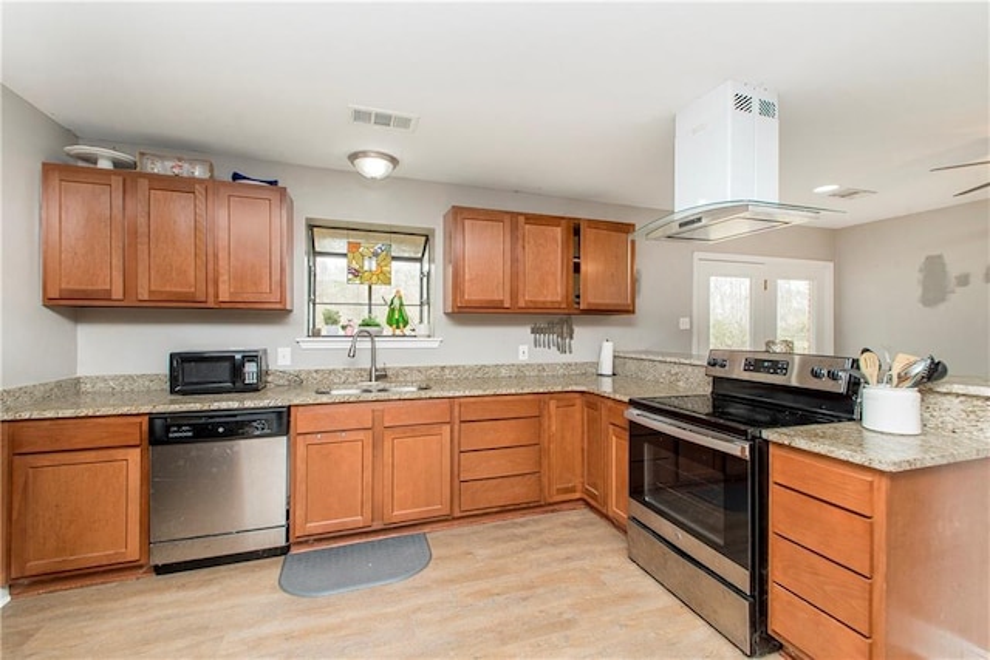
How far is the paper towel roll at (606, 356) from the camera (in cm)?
370.9
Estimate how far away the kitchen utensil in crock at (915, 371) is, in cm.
168.4
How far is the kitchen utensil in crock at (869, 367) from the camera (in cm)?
178.8
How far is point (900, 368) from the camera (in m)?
1.719
